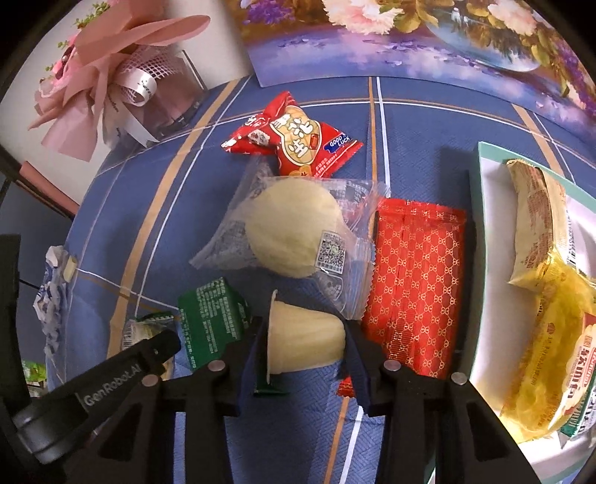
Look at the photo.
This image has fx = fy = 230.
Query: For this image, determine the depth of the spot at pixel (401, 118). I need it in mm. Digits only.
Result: 167
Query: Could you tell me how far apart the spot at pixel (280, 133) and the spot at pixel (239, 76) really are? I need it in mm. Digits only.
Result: 312
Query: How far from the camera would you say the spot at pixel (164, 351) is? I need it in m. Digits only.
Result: 0.120
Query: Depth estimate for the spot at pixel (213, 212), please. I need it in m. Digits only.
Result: 0.181
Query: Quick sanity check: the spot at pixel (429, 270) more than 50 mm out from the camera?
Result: Yes.
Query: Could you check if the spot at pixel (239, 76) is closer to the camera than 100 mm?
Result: No.
